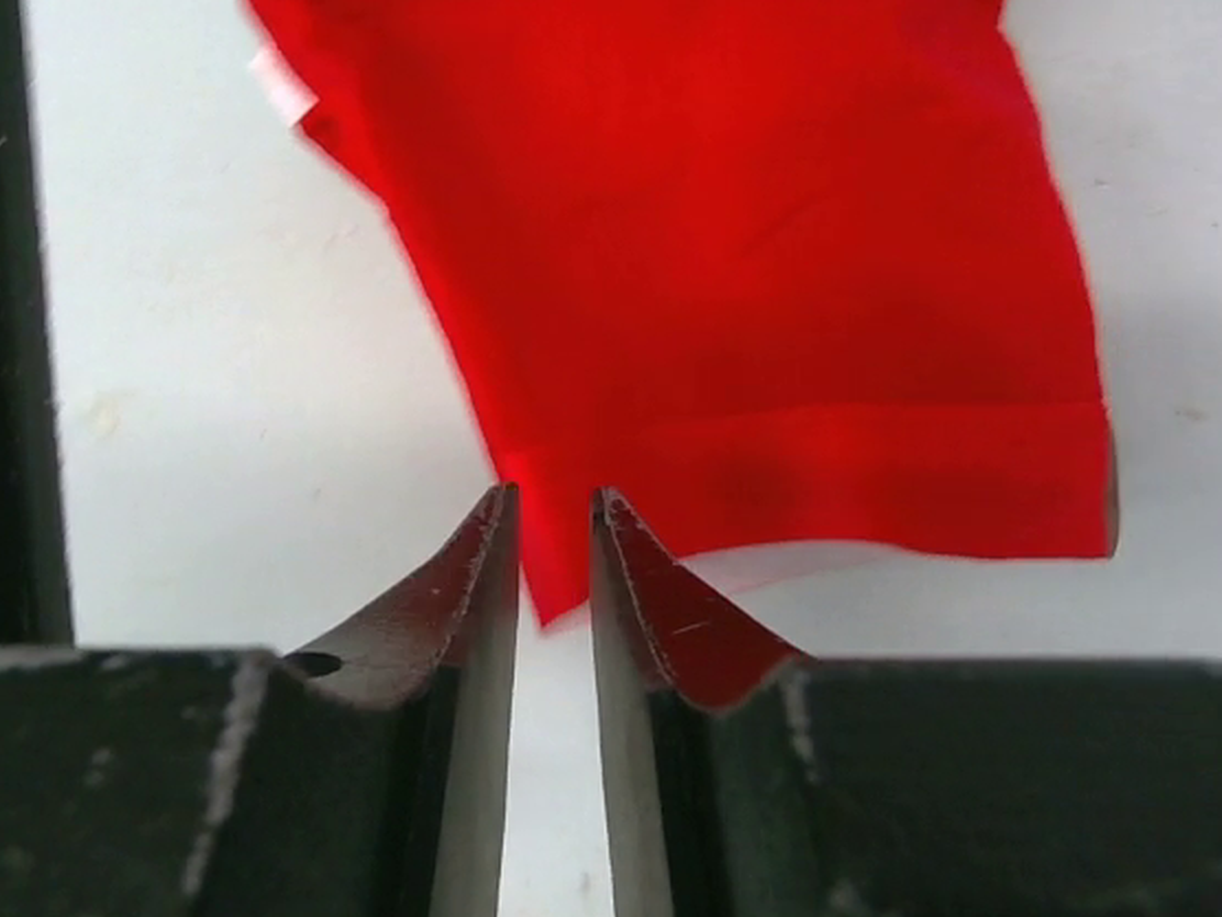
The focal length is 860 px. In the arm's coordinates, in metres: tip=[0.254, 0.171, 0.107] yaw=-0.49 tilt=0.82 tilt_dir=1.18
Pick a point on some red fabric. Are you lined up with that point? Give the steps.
Red fabric: at (693, 137)
Where the gripper would land if it went straight down: (589, 449)
Gap right in the picture ≈ 0.027 m
Gap up in the picture ≈ 0.080 m
Picture right, in the arm's axes = (cos(yaw), sin(yaw)) = (cos(-0.49), sin(-0.49)) = (0.882, -0.471)
Picture up, in the arm's axes = (-sin(yaw), cos(yaw)) = (0.471, 0.882)
Move = gap right * picture right + gap up * picture up = 0.027 * (0.882, -0.471) + 0.080 * (0.471, 0.882) = (0.061, 0.058) m
Goal = tip + move = (0.254, 0.171) + (0.061, 0.058) = (0.315, 0.229) m
Distance to move = sqrt(0.061^2 + 0.058^2) = 0.084 m
Lined up (within 0.02 m)? 0.084 >= 0.02, so no
